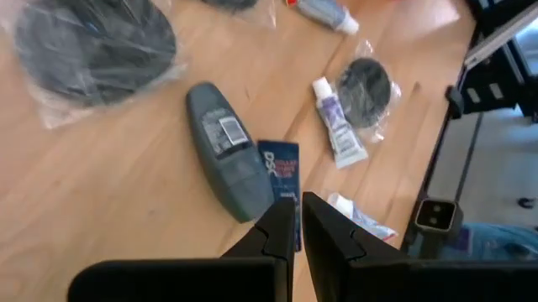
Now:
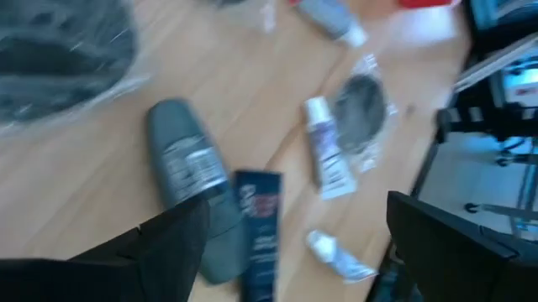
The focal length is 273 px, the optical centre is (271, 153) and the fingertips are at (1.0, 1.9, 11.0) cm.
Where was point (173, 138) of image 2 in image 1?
[207, 109]
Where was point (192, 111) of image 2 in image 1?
[219, 91]
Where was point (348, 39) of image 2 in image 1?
[344, 28]
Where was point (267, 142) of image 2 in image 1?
[283, 117]
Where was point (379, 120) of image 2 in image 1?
[384, 96]
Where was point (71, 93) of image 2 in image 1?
[135, 80]
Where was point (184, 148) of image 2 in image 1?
[216, 116]
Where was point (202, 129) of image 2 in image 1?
[228, 103]
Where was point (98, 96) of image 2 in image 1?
[152, 82]
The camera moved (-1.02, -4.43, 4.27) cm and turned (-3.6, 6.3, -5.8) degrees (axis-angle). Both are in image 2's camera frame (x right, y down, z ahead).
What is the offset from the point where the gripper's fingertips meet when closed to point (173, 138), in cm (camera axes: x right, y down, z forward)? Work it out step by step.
In image 1: (207, 109)
Lens distortion: small
Without the rotation = (207, 109) rotated by (3.6, -6.3, 5.8) degrees = (179, 81)
Shift in y = 81 - 138 = -57 px
Pixels from centre = 81 - 153 = -72 px
Depth = (focal length * move down - pixels from centre * move ahead) / shift = (273 * (-4.43) - (-72) * 4.27) / (-57) = (-1209.39 - (-307.44)) / (-57) = -901.95 / (-57) = 15.8 cm
Right of the camera = (x - centre x) * depth / focal length = (173 - 271) * 15.8 / 273 = -5.7 cm
Down from the camera = (y - centre y) * depth / focal length = (138 - 153) * 15.8 / 273 = -0.9 cm
From the fingertips = (right, down, depth) - fingertips = (-5.7, -0.9, 15.8) - (1.0, 1.9, 11.0) = (-6.7, -2.8, 4.8) cm
Is that point where the fingertips would close? no
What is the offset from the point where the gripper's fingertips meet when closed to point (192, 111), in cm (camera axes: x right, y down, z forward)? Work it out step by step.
In image 1: (219, 91)
Lens distortion: small
Without the rotation = (219, 91) rotated by (3.6, -6.3, 5.8) degrees = (194, 64)
Shift in y = 64 - 111 = -47 px
Pixels from centre = 64 - 153 = -89 px
Depth = (focal length * move down - pixels from centre * move ahead) / shift = (273 * (-4.43) - (-89) * 4.27) / (-47) = (-1209.39 - (-380.03)) / (-47) = -829.36 / (-47) = 17.6 cm
Right of the camera = (x - centre x) * depth / focal length = (192 - 271) * 17.6 / 273 = -5.1 cm
Down from the camera = (y - centre y) * depth / focal length = (111 - 153) * 17.6 / 273 = -2.7 cm
From the fingertips = (right, down, depth) - fingertips = (-5.1, -2.7, 17.6) - (1.0, 1.9, 11.0) = (-6.1, -4.6, 6.6) cm
Is that point where the fingertips would close? no
